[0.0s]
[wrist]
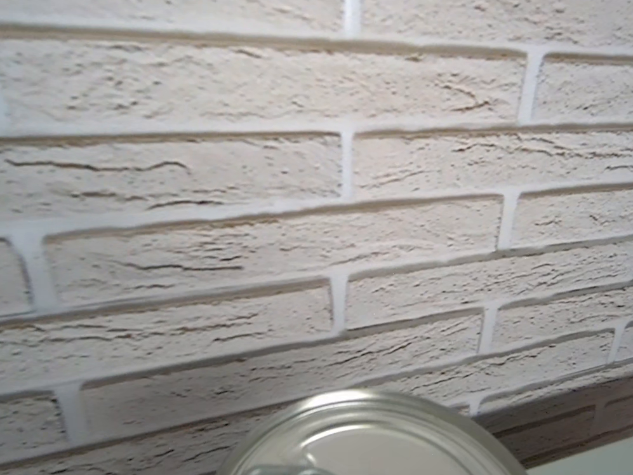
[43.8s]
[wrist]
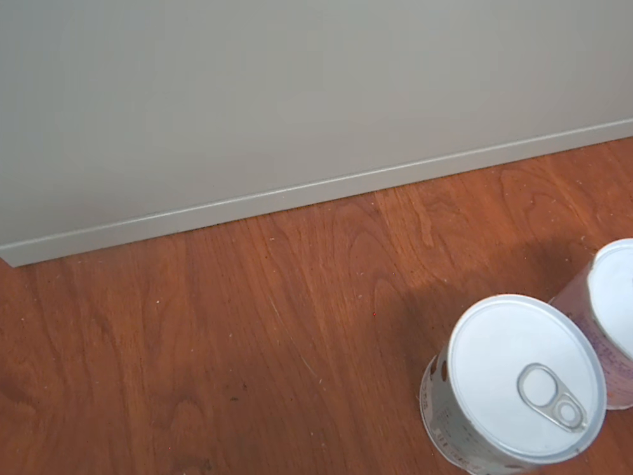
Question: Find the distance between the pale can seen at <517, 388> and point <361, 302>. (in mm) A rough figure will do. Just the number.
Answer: 113

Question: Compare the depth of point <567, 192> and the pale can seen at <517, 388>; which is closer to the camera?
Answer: pale can seen at <517, 388>

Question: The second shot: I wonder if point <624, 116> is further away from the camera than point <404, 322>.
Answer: Yes.

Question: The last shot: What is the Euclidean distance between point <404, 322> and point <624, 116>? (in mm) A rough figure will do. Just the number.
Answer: 249

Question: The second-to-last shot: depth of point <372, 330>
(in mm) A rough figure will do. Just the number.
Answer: 327

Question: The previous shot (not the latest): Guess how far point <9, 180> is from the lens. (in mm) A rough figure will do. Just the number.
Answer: 237

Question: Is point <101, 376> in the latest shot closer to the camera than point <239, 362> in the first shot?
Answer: Yes.

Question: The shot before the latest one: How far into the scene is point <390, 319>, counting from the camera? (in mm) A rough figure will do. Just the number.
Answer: 328

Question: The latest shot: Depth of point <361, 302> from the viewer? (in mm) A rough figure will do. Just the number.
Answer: 277

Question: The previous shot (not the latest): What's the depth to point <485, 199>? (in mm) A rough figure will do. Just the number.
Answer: 315

